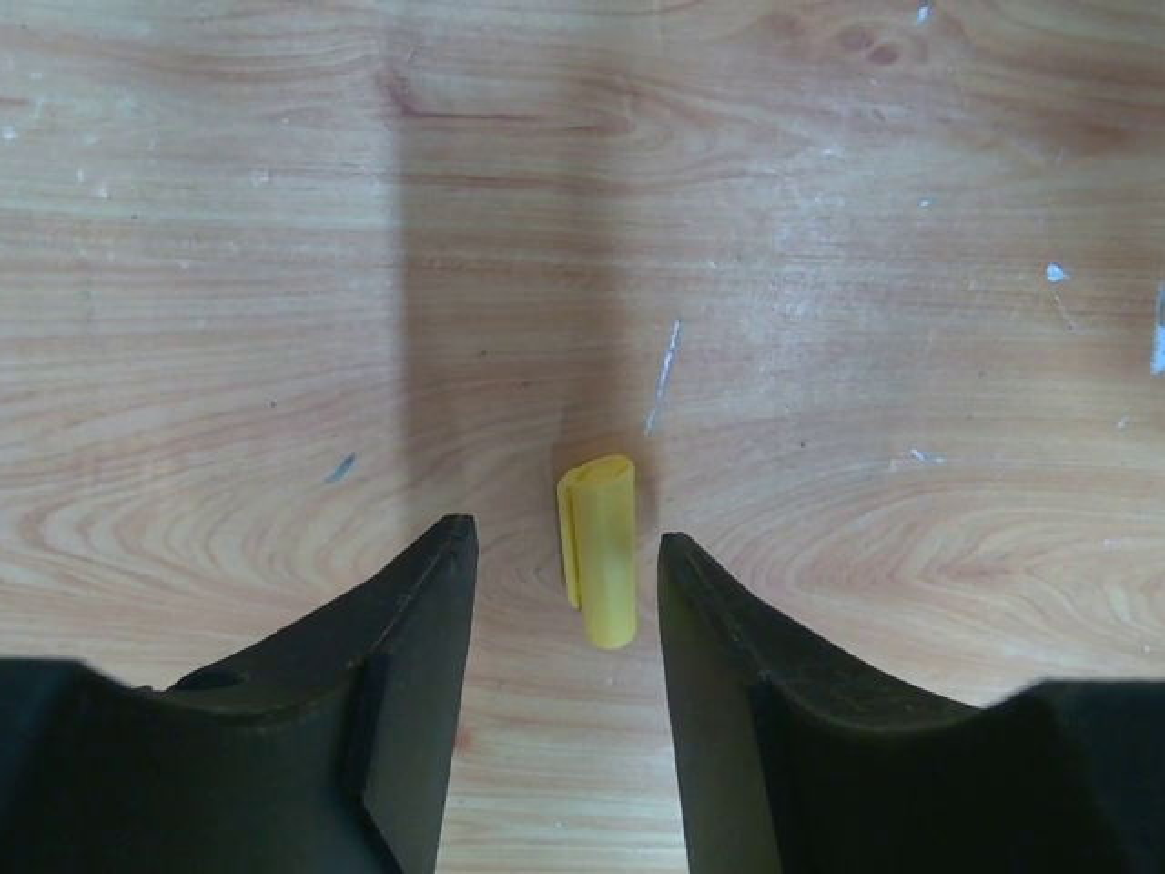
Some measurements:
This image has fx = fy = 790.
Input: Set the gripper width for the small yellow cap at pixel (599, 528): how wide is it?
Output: approximately 15 millimetres
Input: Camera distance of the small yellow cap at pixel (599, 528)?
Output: approximately 150 millimetres
